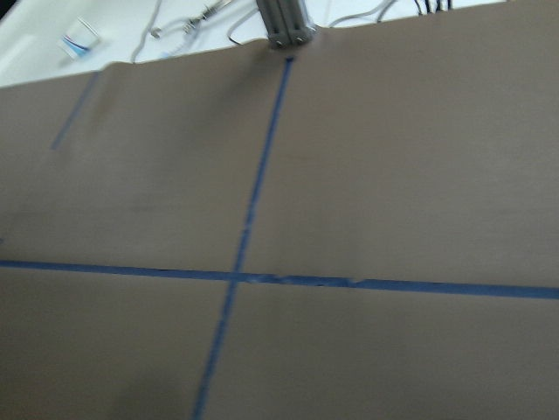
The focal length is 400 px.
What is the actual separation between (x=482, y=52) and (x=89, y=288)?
22.05 inches

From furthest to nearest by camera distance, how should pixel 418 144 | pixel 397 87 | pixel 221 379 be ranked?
pixel 397 87 → pixel 418 144 → pixel 221 379

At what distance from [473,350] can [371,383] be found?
0.09m

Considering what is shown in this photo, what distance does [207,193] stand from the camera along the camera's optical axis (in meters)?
0.51

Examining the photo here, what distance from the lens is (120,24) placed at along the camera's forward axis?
1.09 meters

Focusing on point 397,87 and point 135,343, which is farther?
point 397,87

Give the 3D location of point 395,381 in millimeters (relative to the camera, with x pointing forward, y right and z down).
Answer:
(336, 95, 143)

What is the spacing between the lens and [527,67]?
460 millimetres

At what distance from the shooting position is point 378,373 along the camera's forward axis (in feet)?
1.13

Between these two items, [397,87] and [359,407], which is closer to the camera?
[359,407]

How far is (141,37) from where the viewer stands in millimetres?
1014

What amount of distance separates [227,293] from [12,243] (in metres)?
0.37

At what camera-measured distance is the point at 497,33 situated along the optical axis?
0.50 m

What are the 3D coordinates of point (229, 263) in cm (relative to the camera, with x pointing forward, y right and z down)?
(44.9, -5.7, 6.1)

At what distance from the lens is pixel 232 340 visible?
0.40 meters

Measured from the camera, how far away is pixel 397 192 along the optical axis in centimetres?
42.9

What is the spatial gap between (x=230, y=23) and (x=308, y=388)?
0.82 m

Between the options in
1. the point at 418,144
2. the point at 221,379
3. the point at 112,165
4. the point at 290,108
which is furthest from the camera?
the point at 112,165

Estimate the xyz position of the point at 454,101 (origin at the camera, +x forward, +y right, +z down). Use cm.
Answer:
(46.8, 20.2, -12.4)

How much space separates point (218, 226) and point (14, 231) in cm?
34.1

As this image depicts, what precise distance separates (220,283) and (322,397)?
0.16m

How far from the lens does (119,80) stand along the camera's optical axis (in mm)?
729

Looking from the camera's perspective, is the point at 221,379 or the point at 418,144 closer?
the point at 221,379
